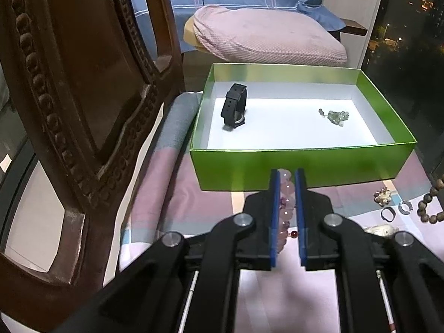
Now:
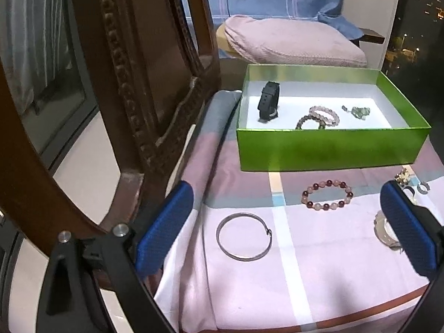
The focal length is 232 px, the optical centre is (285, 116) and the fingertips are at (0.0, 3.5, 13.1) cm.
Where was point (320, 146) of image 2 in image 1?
[289, 164]
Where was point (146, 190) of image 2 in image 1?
[90, 231]
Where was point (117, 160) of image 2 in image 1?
[59, 196]
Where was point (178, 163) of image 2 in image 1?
[131, 186]
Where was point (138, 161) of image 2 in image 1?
[76, 201]
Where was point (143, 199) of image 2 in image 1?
[87, 242]
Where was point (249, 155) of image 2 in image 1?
[208, 175]
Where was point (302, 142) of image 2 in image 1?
[268, 161]
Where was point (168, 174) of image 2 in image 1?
[116, 205]
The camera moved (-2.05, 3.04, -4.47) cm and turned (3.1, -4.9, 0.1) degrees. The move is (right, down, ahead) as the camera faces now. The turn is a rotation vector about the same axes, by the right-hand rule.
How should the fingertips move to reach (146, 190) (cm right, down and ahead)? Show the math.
In image 1: (90, 231)
Lens distortion: too large to triangulate
Depth by eye ≈ 16.2 cm
Right of the camera ≈ -11.7 cm
Down from the camera ≈ 6.3 cm
From the fingertips = (right, down, depth) − fingertips = (-11.7, 6.3, 16.2) − (0.0, 3.5, 13.1) = (-11.7, 2.8, 3.1) cm
Would closing now pinch that exact spot? no
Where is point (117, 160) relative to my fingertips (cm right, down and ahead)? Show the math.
In image 1: (59, 196)
Lens distortion: too large to triangulate
Depth by eye ≈ 15.6 cm
Right of the camera ≈ -14.3 cm
Down from the camera ≈ 3.8 cm
From the fingertips = (right, down, depth) − fingertips = (-14.3, 3.8, 15.6) − (0.0, 3.5, 13.1) = (-14.3, 0.3, 2.5) cm
Would closing now pinch that exact spot? no
